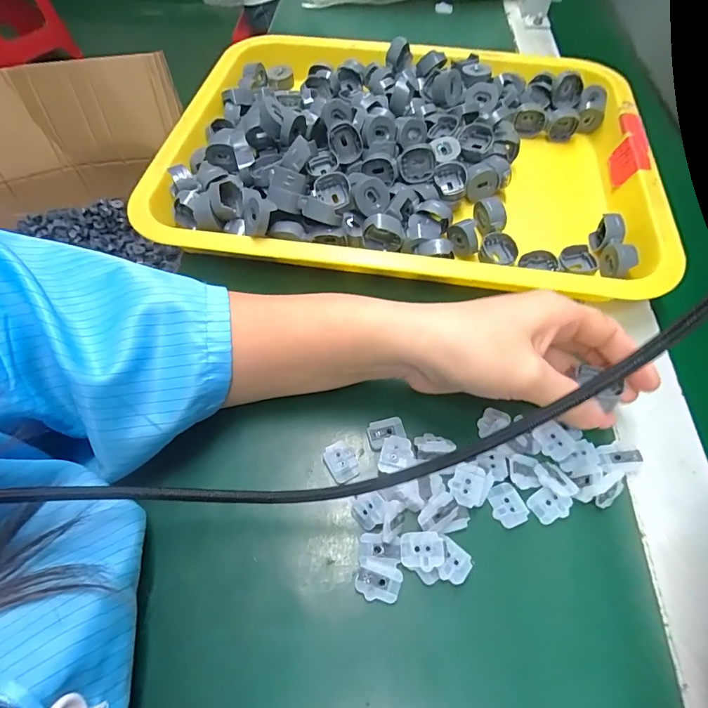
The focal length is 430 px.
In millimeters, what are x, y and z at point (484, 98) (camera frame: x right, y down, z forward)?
(114, -223, 374)

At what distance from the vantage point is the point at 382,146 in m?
0.33

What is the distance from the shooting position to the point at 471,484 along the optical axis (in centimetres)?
22.5

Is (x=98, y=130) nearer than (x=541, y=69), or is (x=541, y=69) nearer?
(x=541, y=69)

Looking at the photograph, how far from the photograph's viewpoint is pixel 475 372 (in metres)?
0.20

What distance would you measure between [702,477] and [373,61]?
0.44 meters

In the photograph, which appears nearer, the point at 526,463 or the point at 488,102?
the point at 526,463

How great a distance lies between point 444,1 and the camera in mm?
546

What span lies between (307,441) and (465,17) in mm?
590

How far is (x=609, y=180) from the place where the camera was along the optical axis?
35.4cm

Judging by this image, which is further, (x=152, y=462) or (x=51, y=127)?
(x=51, y=127)

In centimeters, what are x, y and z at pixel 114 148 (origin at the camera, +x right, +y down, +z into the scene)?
(-57.8, -49.5, 103.0)

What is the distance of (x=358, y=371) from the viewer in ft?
0.75

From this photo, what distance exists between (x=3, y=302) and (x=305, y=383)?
146 mm

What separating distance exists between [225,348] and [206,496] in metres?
0.07

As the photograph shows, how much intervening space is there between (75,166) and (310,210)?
3.407 feet

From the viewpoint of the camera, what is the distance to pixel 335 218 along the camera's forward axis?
29.9 cm

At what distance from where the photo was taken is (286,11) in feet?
1.88

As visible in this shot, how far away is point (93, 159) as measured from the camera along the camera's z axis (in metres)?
1.04

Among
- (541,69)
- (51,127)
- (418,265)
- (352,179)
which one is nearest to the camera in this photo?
(418,265)

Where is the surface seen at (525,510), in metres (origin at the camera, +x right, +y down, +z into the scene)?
(0.090, 0.082, 0.225)

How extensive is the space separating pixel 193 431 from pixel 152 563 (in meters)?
0.07

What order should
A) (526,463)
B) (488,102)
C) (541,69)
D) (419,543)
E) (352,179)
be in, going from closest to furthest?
(419,543), (526,463), (352,179), (488,102), (541,69)
